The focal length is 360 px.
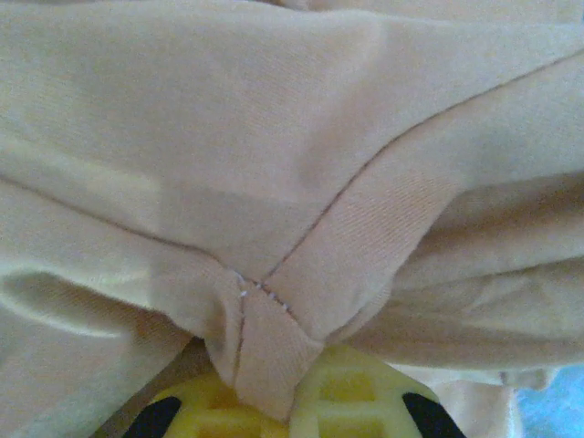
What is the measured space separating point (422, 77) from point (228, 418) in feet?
0.26

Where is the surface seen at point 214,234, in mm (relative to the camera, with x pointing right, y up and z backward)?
(-16, -3, -80)

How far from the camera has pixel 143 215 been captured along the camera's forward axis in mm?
79

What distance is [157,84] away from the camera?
76 millimetres

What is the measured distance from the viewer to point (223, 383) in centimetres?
7.3

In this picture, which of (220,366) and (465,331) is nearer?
(220,366)

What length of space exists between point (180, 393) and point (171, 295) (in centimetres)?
2.0

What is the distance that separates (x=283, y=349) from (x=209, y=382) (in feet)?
0.05

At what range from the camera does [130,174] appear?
0.255 ft

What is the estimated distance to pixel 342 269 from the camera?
80mm

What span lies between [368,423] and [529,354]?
7.7cm

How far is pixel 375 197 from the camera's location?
0.265 feet

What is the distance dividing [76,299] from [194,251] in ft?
0.10

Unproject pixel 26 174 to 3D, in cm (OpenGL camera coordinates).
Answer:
(-5.5, 1.0, -7.5)

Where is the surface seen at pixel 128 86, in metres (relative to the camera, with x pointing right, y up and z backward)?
(-0.034, 0.028, -0.075)

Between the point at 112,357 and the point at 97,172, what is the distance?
0.04 meters

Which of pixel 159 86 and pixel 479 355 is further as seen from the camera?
pixel 479 355

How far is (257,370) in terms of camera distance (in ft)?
0.24

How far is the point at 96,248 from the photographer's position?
0.08m

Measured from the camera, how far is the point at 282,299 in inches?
3.18
